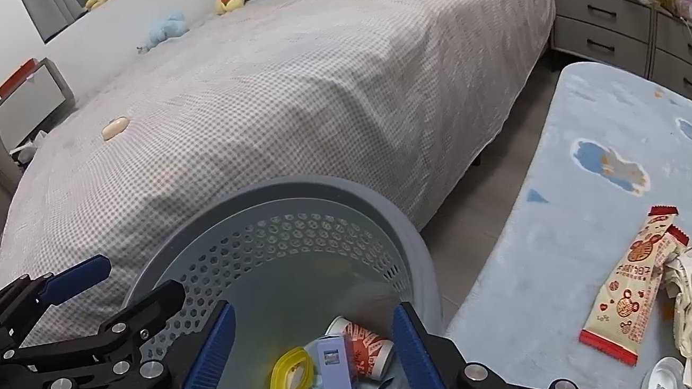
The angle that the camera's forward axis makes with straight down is 45°.
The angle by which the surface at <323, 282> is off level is 79°.
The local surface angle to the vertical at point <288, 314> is 17°.
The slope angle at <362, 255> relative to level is 84°.
